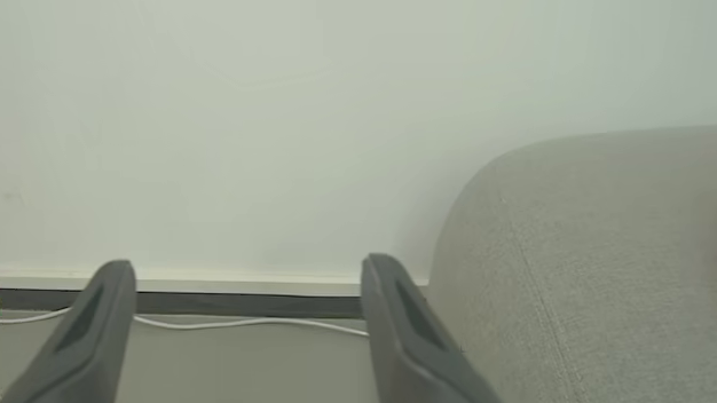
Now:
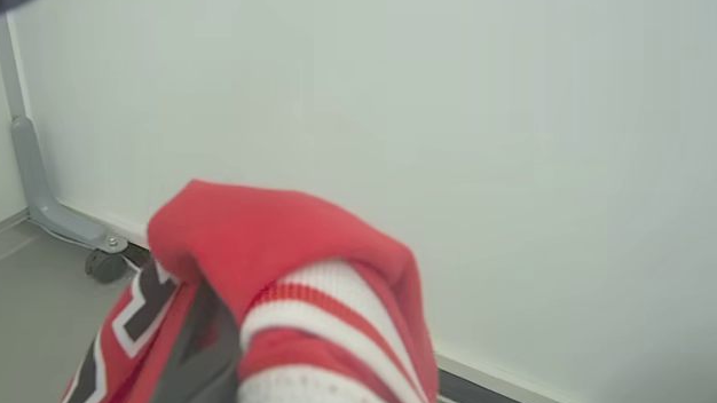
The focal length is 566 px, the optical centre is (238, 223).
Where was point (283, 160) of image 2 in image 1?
[55, 153]
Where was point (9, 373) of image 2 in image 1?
out of view
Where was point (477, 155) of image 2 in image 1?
[214, 94]
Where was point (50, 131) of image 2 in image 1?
out of view
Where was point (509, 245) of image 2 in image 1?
[269, 164]
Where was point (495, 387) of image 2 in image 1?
[307, 291]
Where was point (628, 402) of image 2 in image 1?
[406, 263]
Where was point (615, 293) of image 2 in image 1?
[361, 176]
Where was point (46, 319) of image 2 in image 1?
out of view
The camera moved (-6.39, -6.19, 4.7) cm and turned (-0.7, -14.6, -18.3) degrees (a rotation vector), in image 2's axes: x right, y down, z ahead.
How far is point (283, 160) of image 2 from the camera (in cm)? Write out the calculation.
In image 1: (55, 153)
Lens distortion: small
Without the rotation = (55, 153) rotated by (0.7, 14.6, 18.3) degrees = (233, 120)
Shift in x = 233 - 283 = -50 px
Pixels from centre = 233 - 238 = -5 px
Depth = (focal length * move right - pixels from centre * move ahead) / shift = (566 * (-6.39) - (-5) * 4.7) / (-50) = (-3616.74 - (-23.5)) / (-50) = -3593.24 / (-50) = 71.9 cm
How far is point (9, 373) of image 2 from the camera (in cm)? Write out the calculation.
In image 1: out of view, so can't triangulate
Depth by eye: about 78.1 cm
